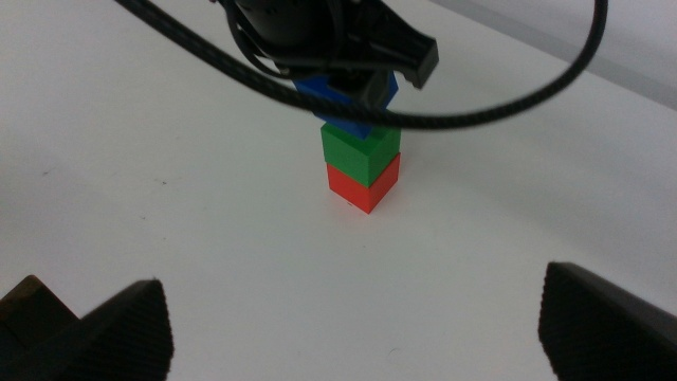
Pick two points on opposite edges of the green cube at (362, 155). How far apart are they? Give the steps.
True size: about 6.1 cm
Endpoints: (324, 153), (393, 158)
Size in pixels = sqrt((393 - 324)^2 + (158 - 153)^2) = 69 px
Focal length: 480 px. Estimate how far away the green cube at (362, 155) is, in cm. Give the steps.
Distance from the camera = focal length * true size / size in pixels = 480 * 6.1 / 69 = 42.4 cm
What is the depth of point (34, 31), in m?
0.617
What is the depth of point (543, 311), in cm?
12.5
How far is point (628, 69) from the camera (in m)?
0.576
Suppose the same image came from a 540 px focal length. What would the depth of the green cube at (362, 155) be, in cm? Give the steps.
Distance from the camera = focal length * true size / size in pixels = 540 * 6.1 / 69 = 47.7 cm
